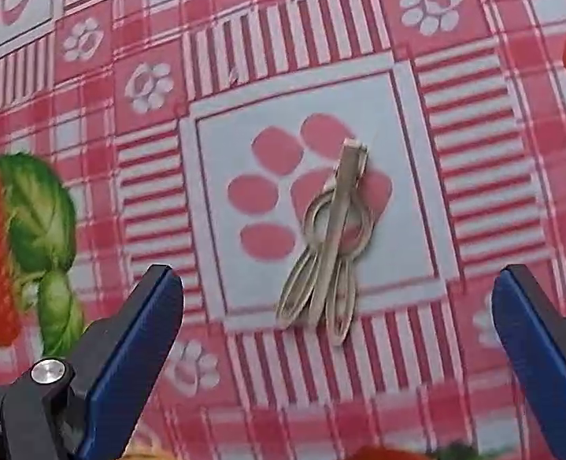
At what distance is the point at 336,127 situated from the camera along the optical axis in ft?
0.456

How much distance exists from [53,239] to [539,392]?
6.42 inches

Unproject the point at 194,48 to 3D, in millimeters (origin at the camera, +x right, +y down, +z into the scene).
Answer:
(-31, -60, 153)

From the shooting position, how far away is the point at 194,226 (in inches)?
5.97

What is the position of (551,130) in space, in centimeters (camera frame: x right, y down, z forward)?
(7.7, -2.6, 12.1)

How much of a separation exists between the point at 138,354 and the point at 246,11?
0.112m

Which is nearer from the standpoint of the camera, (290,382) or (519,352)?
(519,352)

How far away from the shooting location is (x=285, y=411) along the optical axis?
0.469ft

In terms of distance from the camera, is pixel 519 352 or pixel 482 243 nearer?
pixel 519 352

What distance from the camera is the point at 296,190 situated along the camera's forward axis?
5.59 inches

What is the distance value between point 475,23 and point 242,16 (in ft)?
0.248

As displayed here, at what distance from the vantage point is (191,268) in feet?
0.498

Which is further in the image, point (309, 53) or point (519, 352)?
point (309, 53)

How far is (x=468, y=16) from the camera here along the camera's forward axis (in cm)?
12.7

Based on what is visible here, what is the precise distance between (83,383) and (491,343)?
0.105 meters

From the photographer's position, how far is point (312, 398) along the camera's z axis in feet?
0.461

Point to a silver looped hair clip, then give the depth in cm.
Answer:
(334,247), 13.8 cm

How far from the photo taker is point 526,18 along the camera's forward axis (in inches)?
4.81
